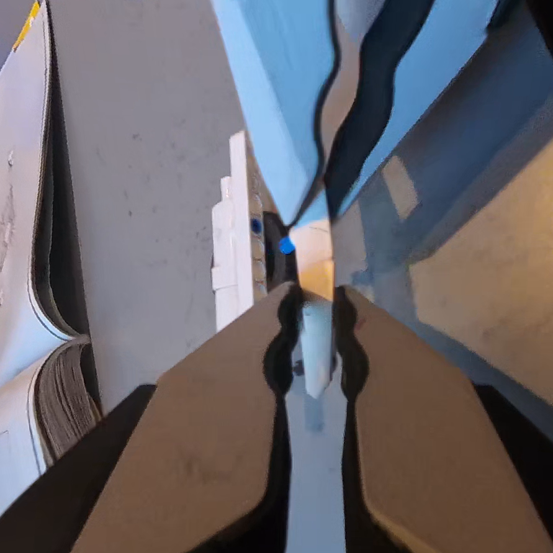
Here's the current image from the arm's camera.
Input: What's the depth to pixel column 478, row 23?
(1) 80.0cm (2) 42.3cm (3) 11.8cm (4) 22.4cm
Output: (3) 11.8cm
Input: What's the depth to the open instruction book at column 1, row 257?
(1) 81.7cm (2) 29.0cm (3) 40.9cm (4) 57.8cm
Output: (3) 40.9cm
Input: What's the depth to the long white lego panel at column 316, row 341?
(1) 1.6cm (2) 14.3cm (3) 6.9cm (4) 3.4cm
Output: (2) 14.3cm
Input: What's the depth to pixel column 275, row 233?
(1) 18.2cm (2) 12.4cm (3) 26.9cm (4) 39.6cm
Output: (1) 18.2cm
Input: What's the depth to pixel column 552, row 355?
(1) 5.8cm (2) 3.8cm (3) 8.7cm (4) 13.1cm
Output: (4) 13.1cm
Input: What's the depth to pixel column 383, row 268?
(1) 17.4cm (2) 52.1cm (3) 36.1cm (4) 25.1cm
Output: (1) 17.4cm
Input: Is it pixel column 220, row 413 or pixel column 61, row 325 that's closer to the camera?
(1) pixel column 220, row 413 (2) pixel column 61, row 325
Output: (1) pixel column 220, row 413
